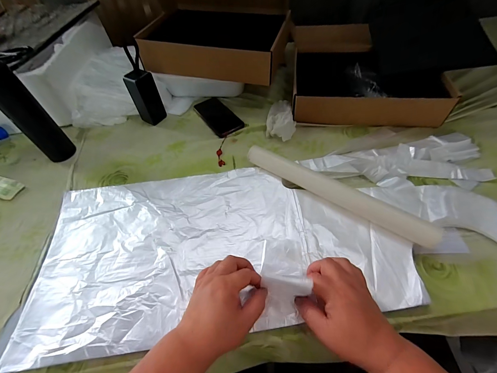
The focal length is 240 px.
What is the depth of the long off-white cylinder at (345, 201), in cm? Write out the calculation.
Edges: (248, 153), (441, 241)
Real size across the line of sight: about 40.0 cm
Size in pixels = sqrt((441 - 248)^2 + (241 - 153)^2) = 212 px
Depth = focal length * real size / size in pixels = 240 * 40.0 / 212 = 45.3 cm
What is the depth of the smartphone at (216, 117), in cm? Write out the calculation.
Edges: (202, 101), (233, 132)
Real size across the line of sight: about 12.0 cm
Size in pixels = sqrt((233 - 202)^2 + (132 - 101)^2) = 44 px
Depth = focal length * real size / size in pixels = 240 * 12.0 / 44 = 65.5 cm
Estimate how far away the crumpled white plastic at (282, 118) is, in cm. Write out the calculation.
Edges: (283, 100), (283, 141)
Real size across the line of sight: about 10.6 cm
Size in pixels = 141 - 100 = 41 px
Depth = focal length * real size / size in pixels = 240 * 10.6 / 41 = 62.0 cm
